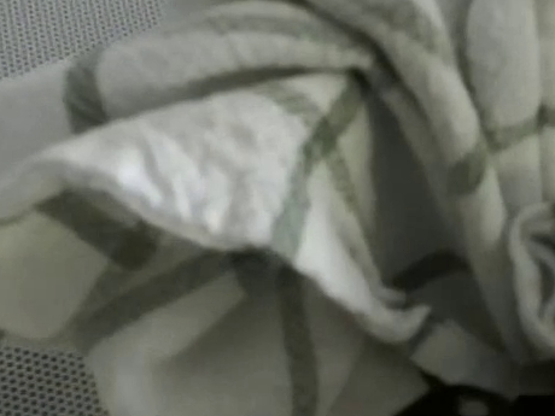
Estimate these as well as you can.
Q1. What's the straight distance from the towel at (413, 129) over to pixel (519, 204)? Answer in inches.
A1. 0.8 in

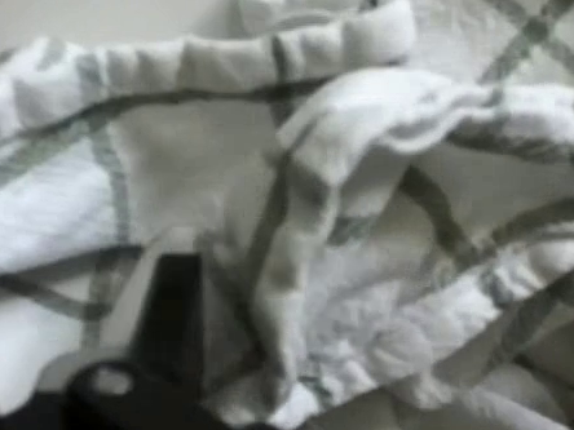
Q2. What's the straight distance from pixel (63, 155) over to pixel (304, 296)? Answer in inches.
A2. 2.3 in

